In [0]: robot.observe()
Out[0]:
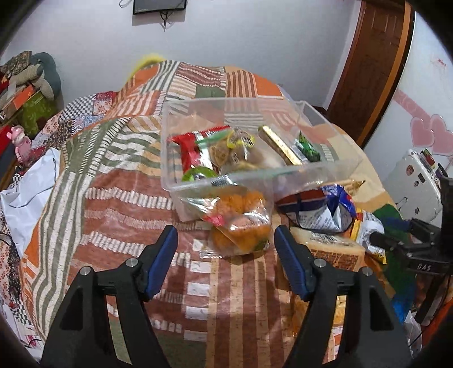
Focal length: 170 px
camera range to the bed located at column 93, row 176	20.4cm
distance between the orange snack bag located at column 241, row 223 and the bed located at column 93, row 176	22.5cm
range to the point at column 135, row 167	22.1cm
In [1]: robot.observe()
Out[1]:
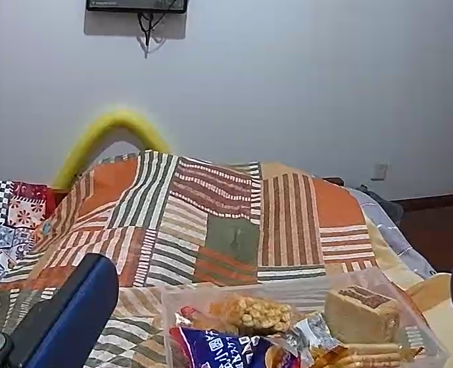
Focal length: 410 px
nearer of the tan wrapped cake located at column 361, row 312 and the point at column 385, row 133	the tan wrapped cake located at column 361, row 312
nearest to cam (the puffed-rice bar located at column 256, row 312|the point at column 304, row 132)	the puffed-rice bar located at column 256, row 312
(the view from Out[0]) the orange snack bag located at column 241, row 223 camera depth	13.9cm
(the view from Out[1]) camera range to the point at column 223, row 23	154.5cm
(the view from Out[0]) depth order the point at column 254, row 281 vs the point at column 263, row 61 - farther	the point at column 263, row 61
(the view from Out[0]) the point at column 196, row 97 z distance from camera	48.7cm
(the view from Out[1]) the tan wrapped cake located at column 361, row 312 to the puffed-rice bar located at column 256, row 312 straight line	10.4cm
